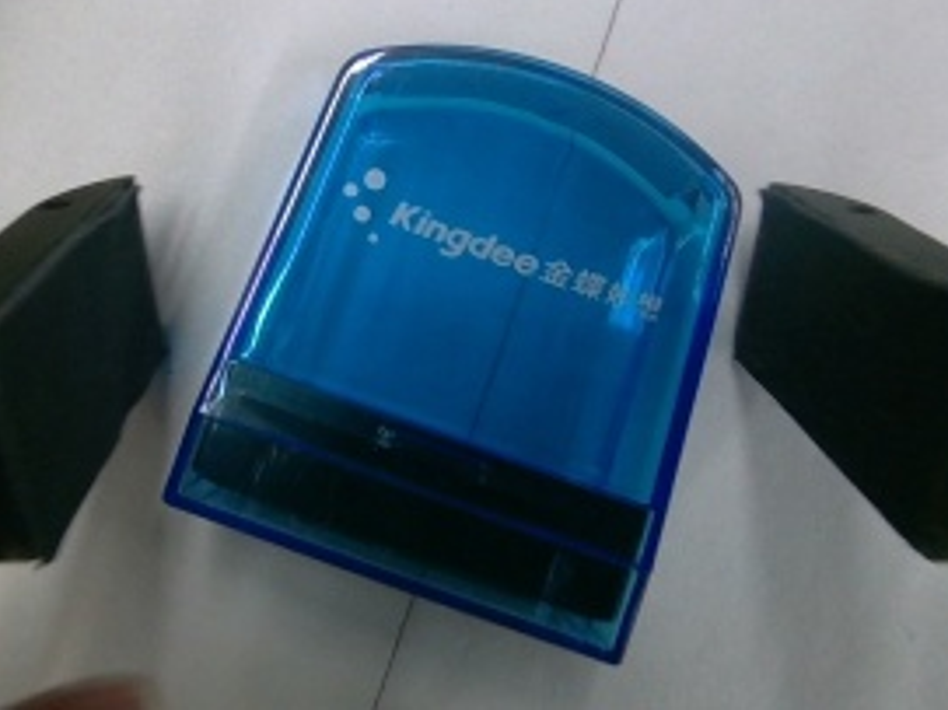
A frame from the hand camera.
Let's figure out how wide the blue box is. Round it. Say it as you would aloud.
Five centimetres
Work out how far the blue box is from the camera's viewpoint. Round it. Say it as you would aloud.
Eight centimetres
